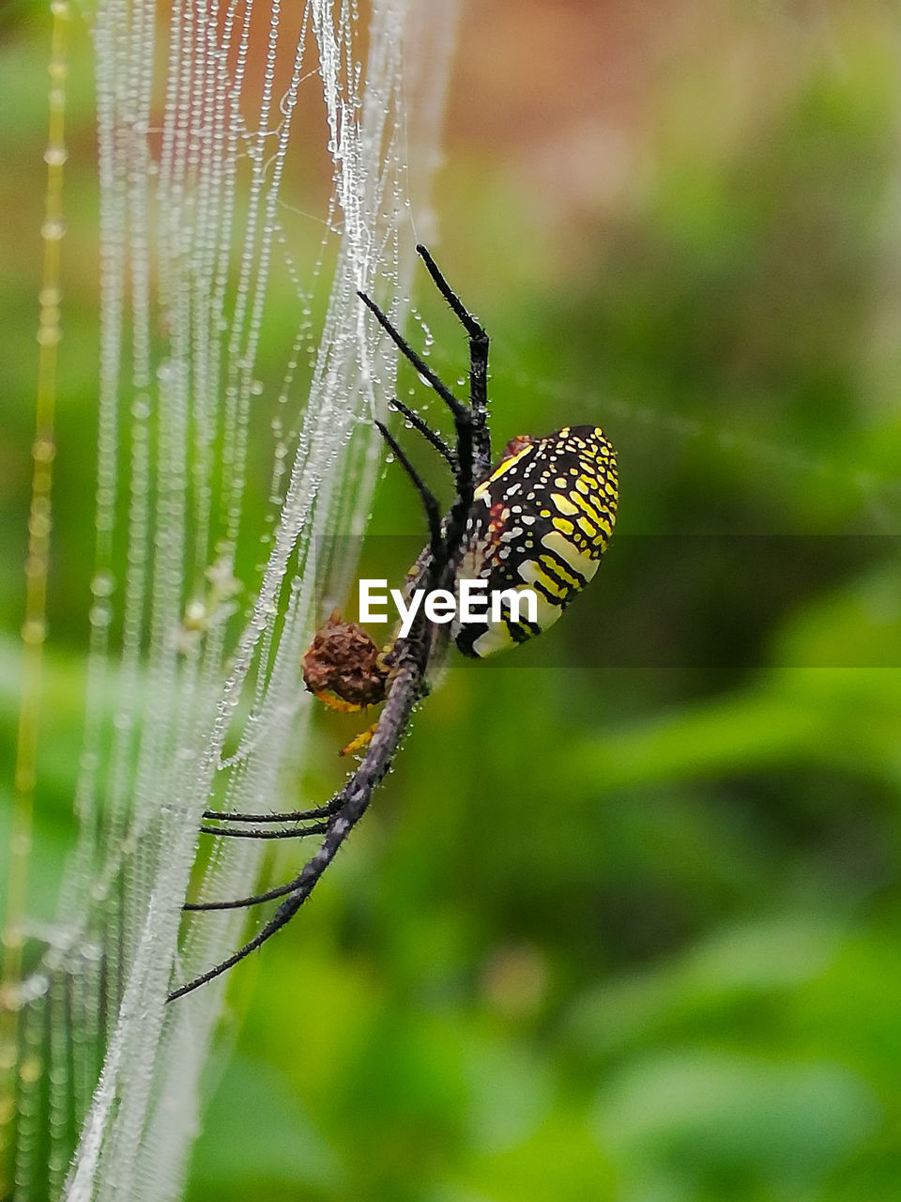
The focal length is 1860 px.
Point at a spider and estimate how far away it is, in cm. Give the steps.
Pixel: (473, 540)
Edge pixels: (179, 996), (575, 425)
Size in pixels = sqrt((575 - 179)^2 + (996 - 425)^2) = 695 px
True size ≈ 5.2 cm
Depth = focal length * true size / size in pixels = 1860 * 5.2 / 695 = 13.9 cm
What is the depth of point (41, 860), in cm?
16.2
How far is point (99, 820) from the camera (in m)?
0.170
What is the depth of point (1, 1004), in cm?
17.2
